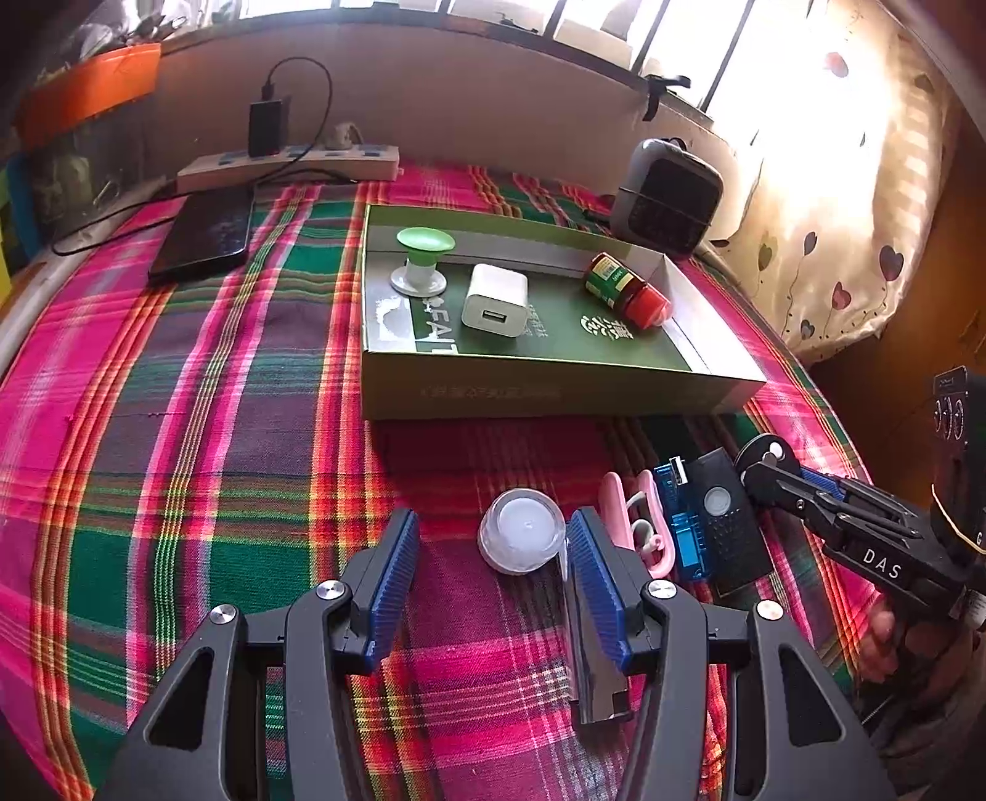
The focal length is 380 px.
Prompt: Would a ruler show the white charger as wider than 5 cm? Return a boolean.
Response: False

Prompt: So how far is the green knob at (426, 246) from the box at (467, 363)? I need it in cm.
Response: ~9.3 cm.

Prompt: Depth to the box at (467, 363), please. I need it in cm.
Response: ~13.3 cm.

